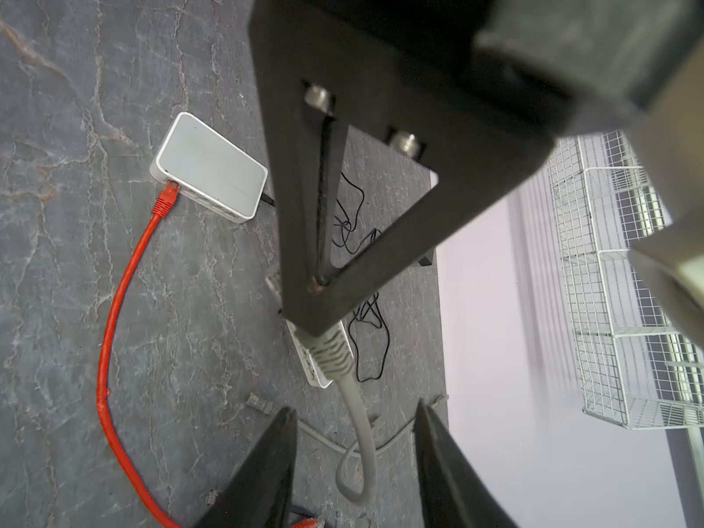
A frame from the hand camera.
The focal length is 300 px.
Of the ribbed boot at pixel (333, 354) and the spot at pixel (615, 281), the camera is farther from the spot at pixel (615, 281).
The camera's distance to the spot at pixel (703, 414) comes out to 42.1 cm.
As the crow flies, the ribbed boot at pixel (333, 354) to the spot at pixel (663, 454) is 66.7 cm.
The distance between the lens and the spot at pixel (39, 297) is 22.3 cm.
The actual distance between the spot at pixel (199, 354) and the spot at pixel (703, 414) is close to 67.3 cm.
Measured from the camera, the spot at pixel (199, 354) is 29.9 cm away.
Between the spot at pixel (56, 435) and the spot at pixel (663, 454), the greater distance from the camera belongs to the spot at pixel (663, 454).
